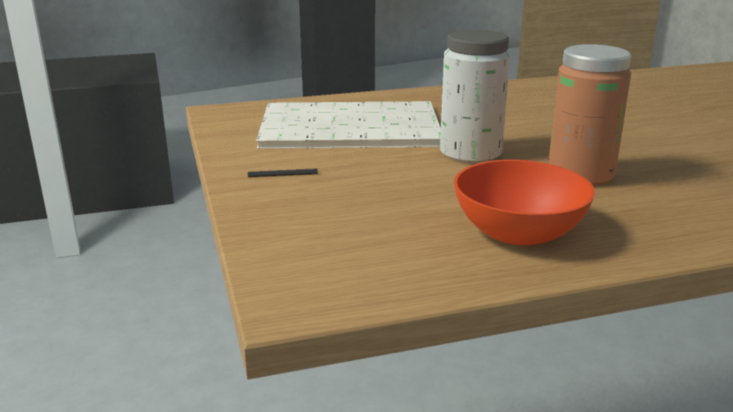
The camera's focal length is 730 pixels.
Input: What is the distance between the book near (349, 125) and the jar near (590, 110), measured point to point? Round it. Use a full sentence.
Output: Measured in 3D, the distance from the book near (349, 125) to the jar near (590, 110) is 12 inches.
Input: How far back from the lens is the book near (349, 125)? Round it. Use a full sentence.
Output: The book near (349, 125) appears at a camera distance of 36 inches.
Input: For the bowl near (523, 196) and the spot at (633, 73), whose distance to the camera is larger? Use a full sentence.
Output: Of the bowl near (523, 196) and the spot at (633, 73), the one sitting further away is the spot at (633, 73).
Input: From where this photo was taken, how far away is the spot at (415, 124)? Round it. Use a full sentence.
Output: The depth of the spot at (415, 124) is 36 inches.
